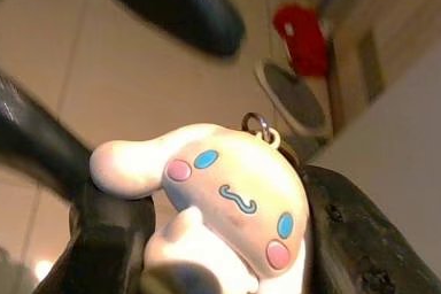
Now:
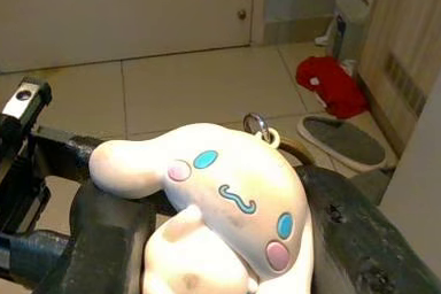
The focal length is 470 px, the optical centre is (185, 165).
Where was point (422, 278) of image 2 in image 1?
on the gripper
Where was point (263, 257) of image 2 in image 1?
moved
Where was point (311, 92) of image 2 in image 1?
[282, 39]
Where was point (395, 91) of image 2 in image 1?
[359, 69]
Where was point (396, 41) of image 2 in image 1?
[381, 21]
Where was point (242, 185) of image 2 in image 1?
moved
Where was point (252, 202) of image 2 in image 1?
moved
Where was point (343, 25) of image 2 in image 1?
out of view
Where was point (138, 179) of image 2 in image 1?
moved
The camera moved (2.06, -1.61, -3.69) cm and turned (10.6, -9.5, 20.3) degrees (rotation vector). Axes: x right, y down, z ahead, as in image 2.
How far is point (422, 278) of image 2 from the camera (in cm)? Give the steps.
In image 1: it moves with the camera, so can't triangulate
Depth by eye ≈ 6.2 cm
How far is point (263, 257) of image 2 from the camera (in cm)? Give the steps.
In image 1: it moved, so can't triangulate
Depth by eye ≈ 8.6 cm
